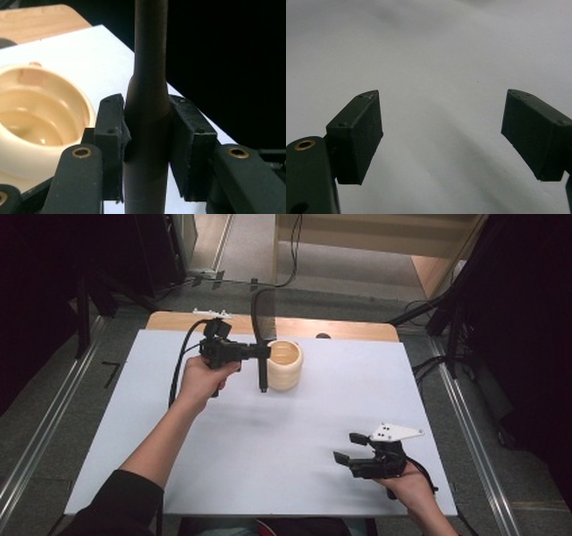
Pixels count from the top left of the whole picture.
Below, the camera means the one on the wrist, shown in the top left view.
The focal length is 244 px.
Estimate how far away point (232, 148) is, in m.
0.075
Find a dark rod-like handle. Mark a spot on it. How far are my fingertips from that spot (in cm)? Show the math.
Where the fingertips would meet: at (140, 116), depth: about 11.2 cm
Dark rod-like handle: at (149, 62), depth: about 8.7 cm
Ahead = object depth - fingertip depth = 8.7 - 11.2 = -2.5 cm
Right of the fingertips: about 0.1 cm
Down from the fingertips: about -2.0 cm
Total distance = sqrt(ahead^2 + right^2 + down^2) = sqrt((-2.5)^2 + 0.1^2 + (-2.0)^2) = 3.2 cm
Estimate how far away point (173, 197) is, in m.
0.334
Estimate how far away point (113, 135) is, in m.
0.077
